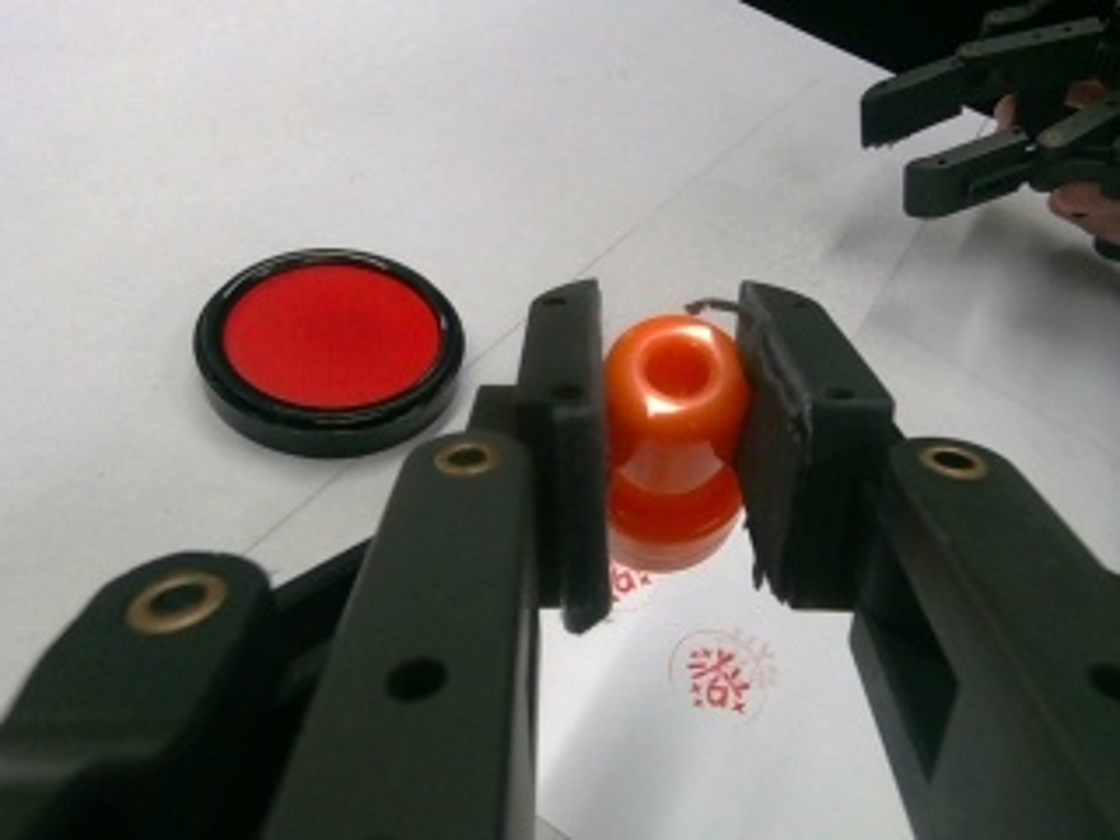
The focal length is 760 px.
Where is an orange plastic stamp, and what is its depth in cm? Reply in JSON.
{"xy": [673, 376], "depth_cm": 10.4}
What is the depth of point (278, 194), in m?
0.25
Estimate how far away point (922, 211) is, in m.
0.27
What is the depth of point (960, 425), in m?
0.26
